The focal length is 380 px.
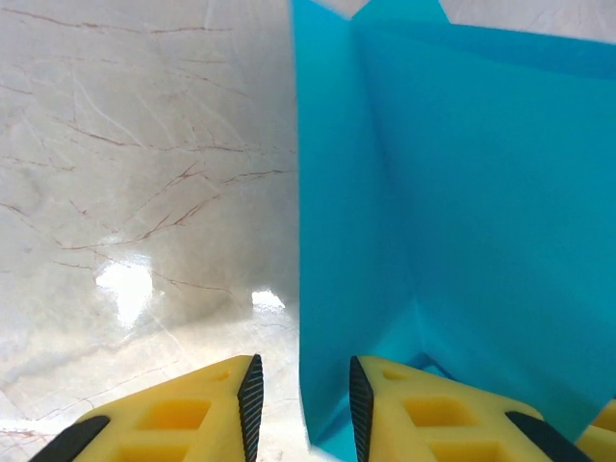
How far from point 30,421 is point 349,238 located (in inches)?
4.14

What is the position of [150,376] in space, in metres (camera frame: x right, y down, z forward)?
(-0.044, 0.042, 0.109)

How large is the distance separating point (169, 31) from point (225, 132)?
2.4 centimetres

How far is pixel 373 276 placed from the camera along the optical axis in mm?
113

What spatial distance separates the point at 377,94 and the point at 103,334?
0.097 metres

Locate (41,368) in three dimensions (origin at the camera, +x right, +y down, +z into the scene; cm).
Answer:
(-7.1, 3.7, 10.2)

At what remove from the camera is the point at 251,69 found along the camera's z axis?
87 millimetres

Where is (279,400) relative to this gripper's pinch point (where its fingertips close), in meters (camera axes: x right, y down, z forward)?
(-0.008, 0.019, 0.029)

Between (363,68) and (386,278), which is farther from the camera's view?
(386,278)

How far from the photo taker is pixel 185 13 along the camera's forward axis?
0.265 feet

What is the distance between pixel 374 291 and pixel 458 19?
7.5cm

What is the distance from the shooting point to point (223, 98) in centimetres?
8.8

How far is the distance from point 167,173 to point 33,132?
3.0 centimetres

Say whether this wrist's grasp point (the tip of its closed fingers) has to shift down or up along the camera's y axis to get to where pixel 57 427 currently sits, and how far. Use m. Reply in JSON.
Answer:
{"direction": "down", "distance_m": 0.022}

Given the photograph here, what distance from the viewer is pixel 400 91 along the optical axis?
0.310 ft

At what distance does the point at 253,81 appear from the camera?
0.088 meters

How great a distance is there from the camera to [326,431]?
0.126 m

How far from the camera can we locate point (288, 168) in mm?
96

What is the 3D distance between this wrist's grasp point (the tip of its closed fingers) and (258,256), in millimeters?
33

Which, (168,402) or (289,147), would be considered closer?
(168,402)

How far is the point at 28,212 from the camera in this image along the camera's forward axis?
0.290 feet

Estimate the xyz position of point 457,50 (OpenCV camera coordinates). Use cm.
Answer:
(3.8, -4.4, 9.2)

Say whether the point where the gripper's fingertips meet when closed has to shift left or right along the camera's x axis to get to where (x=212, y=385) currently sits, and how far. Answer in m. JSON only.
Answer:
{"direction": "left", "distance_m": 0.018}

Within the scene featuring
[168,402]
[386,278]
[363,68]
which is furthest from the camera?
[386,278]

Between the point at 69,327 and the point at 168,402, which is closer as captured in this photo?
the point at 168,402

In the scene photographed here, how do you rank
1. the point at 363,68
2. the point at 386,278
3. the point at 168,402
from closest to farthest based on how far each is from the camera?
the point at 168,402 → the point at 363,68 → the point at 386,278
